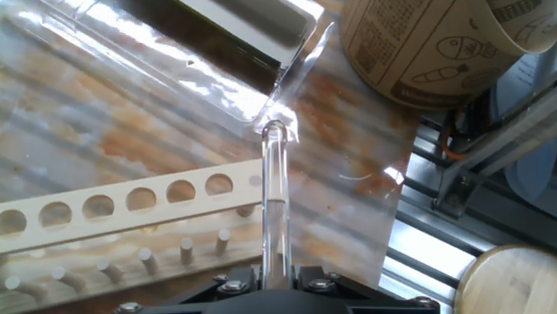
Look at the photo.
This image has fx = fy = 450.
Give me the depth of pixel <221, 82>. Tell me briefly.
=> That's 0.482 meters.
What's the camera's distance to pixel <239, 247>? Tell me briefly.
=> 0.405 meters or so.
How far into the scene is pixel <532, 75>, counting from the camera? Tell me briefly.
=> 0.512 meters.
Could you estimate how far pixel <431, 60> is from the camera? Tell me briefly.
=> Roughly 0.430 meters.
Tell me the distance between the camera and pixel <469, 96>. Tell me briefly.
=> Roughly 0.492 meters.
What's the depth to pixel <158, 140>? Tell me briefly.
=> Roughly 0.445 meters.
Taking depth into account, what's the distance between pixel <239, 247> and pixel <221, 82>? Tell me briefly.
=> Estimated: 0.178 meters.
I want to know how far pixel <554, 48> is from the camera. Tell me briefly.
=> 0.442 meters, roughly.
